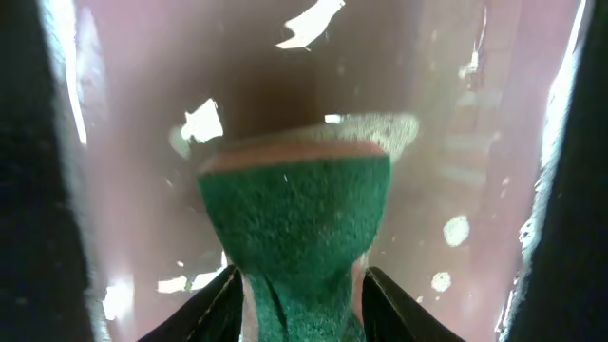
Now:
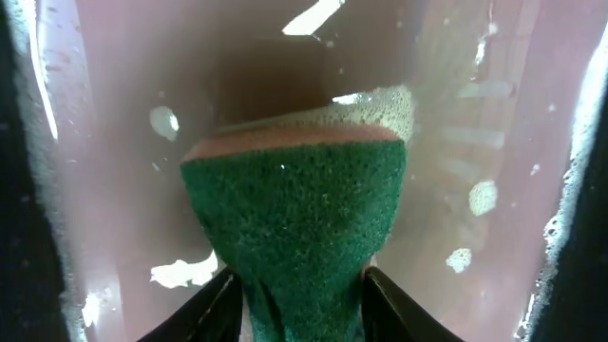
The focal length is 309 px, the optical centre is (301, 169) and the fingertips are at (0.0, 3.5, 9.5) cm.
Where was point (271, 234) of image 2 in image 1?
[275, 235]
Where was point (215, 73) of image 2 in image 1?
[224, 91]
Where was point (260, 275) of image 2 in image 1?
[265, 271]
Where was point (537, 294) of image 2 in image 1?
[514, 291]
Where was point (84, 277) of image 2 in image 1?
[105, 273]
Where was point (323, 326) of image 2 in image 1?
[320, 316]
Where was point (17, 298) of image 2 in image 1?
[51, 295]
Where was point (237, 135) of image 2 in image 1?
[245, 149]
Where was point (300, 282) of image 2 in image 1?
[300, 278]
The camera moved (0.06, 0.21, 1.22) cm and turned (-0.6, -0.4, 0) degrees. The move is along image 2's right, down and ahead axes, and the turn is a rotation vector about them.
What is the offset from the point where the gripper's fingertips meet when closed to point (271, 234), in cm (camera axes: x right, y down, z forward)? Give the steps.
Same point in image 1: (275, 235)
Lens distortion: small
Corrected for the turn = (275, 235) rotated by (0.6, 0.4, 0) degrees = (277, 232)
Shift in x = 277 - 271 = 6 px, too small to triangulate
Depth ≈ 7.5 cm
Right of the camera = (x - centre x) * depth / focal length = (271 - 301) * 7.5 / 309 = -0.7 cm
Down from the camera = (y - centre y) * depth / focal length = (234 - 169) * 7.5 / 309 = 1.6 cm
From the fingertips = (right, down, depth) - fingertips = (-0.7, 1.6, 7.5) - (0.0, 3.5, 9.5) = (-0.7, -1.9, -2.0) cm
Between the fingers? no
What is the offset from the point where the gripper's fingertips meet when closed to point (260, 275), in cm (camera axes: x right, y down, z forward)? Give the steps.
Same point in image 1: (265, 271)
Lens distortion: small
Corrected for the turn = (265, 271) rotated by (0.6, 0.4, 0) degrees = (267, 267)
Shift in y = 267 - 275 = -8 px, too small to triangulate
Depth ≈ 7.9 cm
Right of the camera = (x - centre x) * depth / focal length = (260 - 301) * 7.9 / 309 = -1.0 cm
Down from the camera = (y - centre y) * depth / focal length = (275 - 169) * 7.9 / 309 = 2.7 cm
From the fingertips = (right, down, depth) - fingertips = (-1.0, 2.7, 7.9) - (0.0, 3.5, 9.5) = (-1.0, -0.8, -1.6) cm
Between the fingers? maybe
